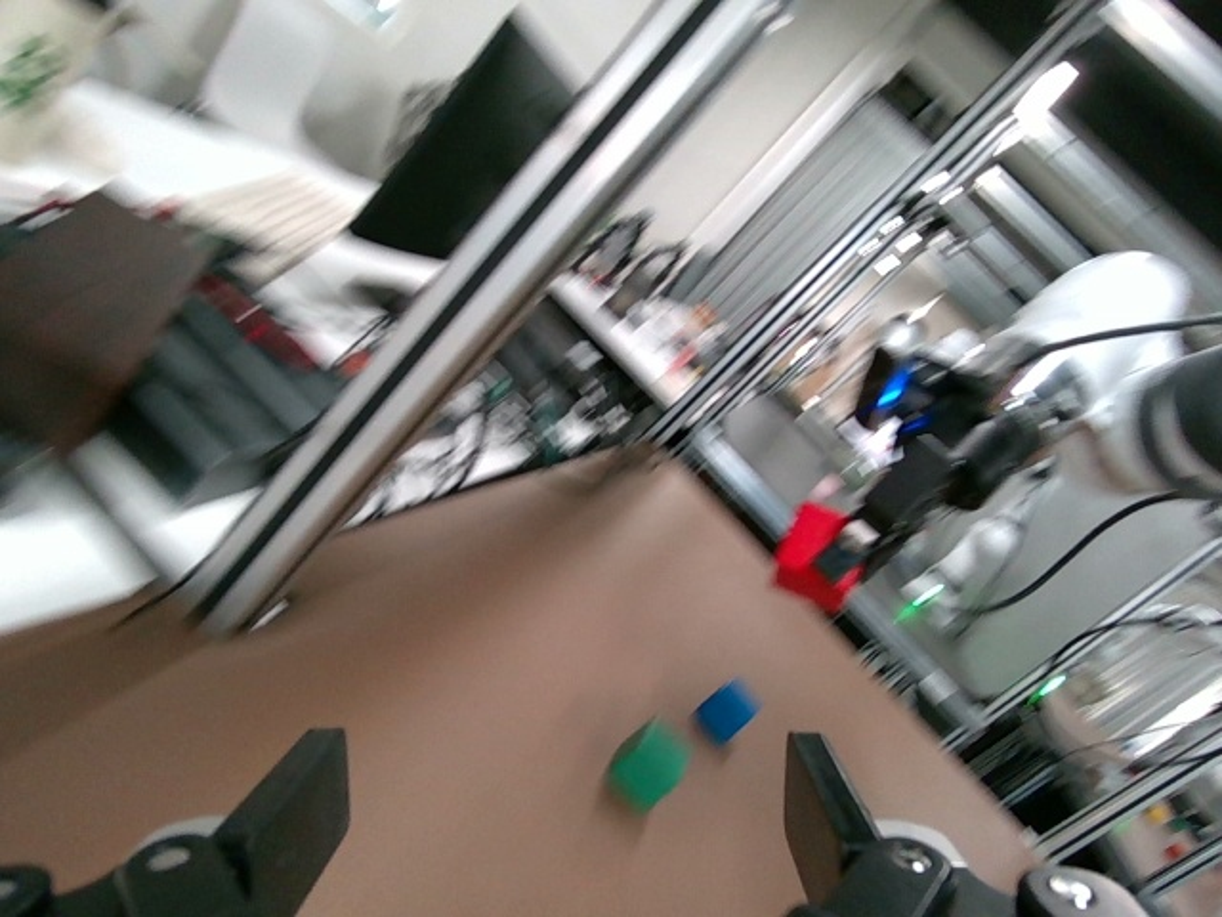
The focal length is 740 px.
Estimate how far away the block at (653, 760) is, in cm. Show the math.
Actual size ≈ 7.3 cm
Edge pixels: (620, 794), (678, 736)
Size in pixels = √((678 - 620)² + (794 - 736)²) = 82 px
Depth = focal length · actual size / size in pixels = 740 · 7.3 / 82 = 65.9 cm
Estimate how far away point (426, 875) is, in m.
0.473
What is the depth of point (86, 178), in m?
0.750
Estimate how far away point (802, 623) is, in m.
1.490
